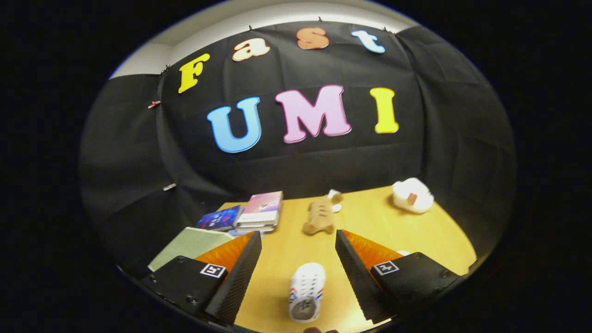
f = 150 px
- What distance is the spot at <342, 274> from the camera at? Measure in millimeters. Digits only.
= 313
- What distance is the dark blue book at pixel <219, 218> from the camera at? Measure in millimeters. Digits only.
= 611
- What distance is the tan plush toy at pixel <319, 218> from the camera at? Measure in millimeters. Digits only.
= 527
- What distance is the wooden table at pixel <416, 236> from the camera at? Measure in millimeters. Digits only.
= 351
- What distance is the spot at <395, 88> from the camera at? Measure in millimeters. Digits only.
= 632
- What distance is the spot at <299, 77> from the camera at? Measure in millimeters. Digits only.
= 654
